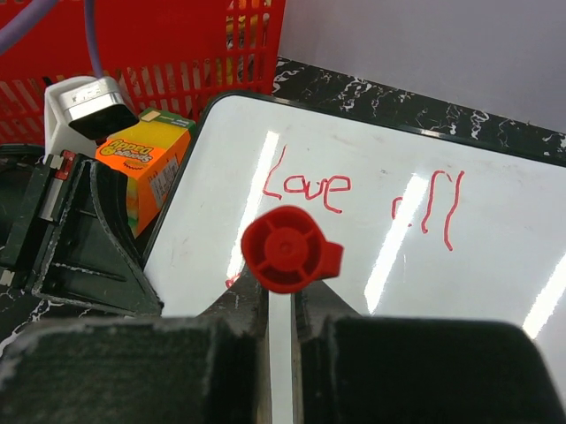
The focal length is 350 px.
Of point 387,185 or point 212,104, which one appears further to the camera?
point 212,104

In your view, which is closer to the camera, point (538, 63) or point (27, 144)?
point (27, 144)

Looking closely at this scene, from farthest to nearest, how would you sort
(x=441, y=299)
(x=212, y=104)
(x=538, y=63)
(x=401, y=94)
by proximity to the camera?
(x=401, y=94), (x=538, y=63), (x=212, y=104), (x=441, y=299)

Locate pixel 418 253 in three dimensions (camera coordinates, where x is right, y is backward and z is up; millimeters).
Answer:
(89, -233, -25)

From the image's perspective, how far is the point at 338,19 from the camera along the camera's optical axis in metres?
0.60

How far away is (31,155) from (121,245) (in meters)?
0.09

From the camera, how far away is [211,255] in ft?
0.82

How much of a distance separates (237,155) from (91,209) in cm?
11.1

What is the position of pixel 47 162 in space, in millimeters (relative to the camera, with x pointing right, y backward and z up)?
(-157, -224, 35)

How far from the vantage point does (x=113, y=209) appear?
256 millimetres

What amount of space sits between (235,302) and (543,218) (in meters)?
0.23

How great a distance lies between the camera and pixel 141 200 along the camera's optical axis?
1.194ft

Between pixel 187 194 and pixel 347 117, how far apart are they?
13.6 cm

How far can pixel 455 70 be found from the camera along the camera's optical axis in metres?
0.57

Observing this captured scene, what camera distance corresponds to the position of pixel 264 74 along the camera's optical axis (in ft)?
1.57

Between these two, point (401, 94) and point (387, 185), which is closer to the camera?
point (387, 185)

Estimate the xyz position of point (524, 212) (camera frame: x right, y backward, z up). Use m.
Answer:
(0.160, -0.230, 0.002)

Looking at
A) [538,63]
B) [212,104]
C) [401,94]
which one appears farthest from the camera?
[401,94]

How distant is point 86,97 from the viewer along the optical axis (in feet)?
0.78

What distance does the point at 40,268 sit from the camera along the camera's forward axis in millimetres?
224

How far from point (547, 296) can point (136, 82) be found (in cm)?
46.7

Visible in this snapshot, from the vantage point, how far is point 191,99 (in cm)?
47.3

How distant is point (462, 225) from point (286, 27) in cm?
56.1
